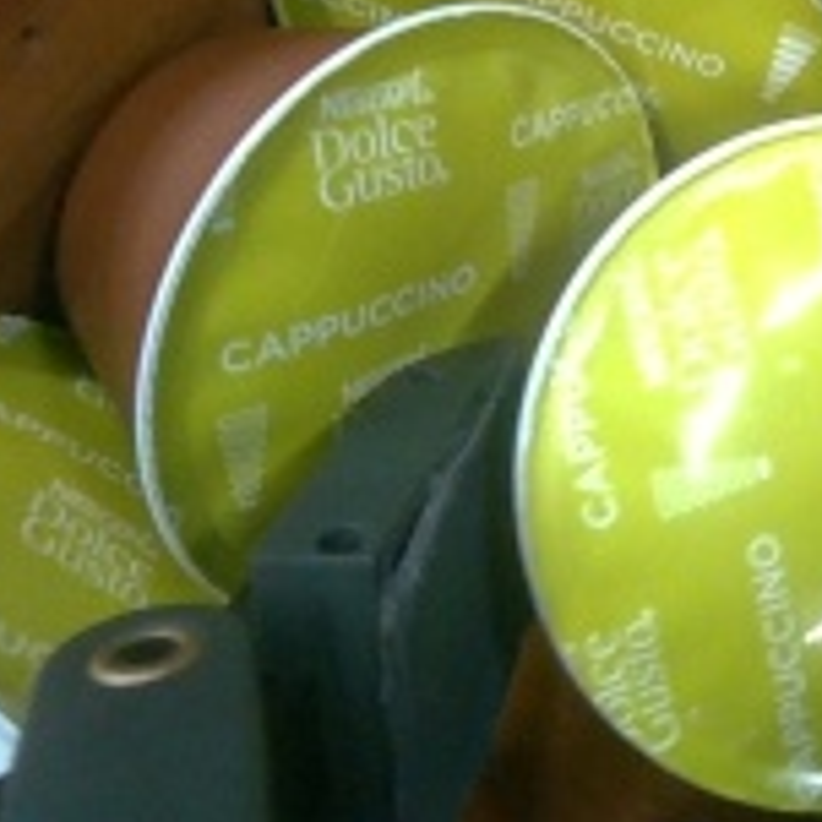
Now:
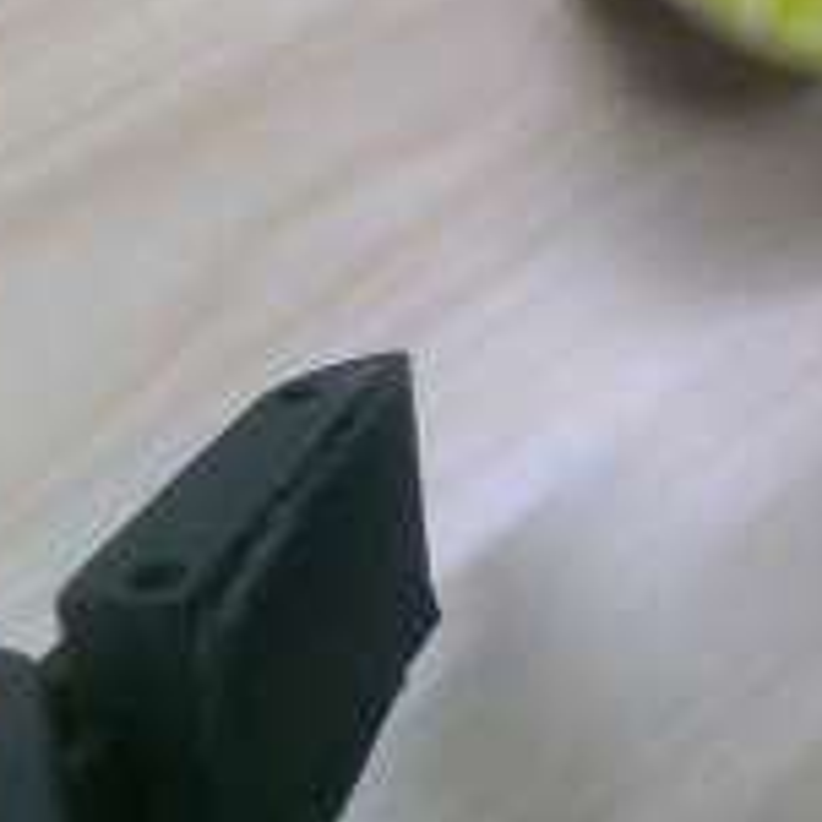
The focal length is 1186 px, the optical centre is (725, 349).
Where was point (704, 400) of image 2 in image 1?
out of view
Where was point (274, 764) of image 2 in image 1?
on the gripper
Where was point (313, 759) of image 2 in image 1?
on the gripper
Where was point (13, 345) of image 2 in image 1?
out of view
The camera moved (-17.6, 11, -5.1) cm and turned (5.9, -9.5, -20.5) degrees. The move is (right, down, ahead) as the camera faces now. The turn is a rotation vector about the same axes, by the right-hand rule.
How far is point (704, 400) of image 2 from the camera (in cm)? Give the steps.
In image 1: out of view, so can't triangulate
Depth ≈ 13.6 cm
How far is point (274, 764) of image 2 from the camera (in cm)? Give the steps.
In image 1: it moves with the camera, so can't triangulate
Depth ≈ 7.1 cm
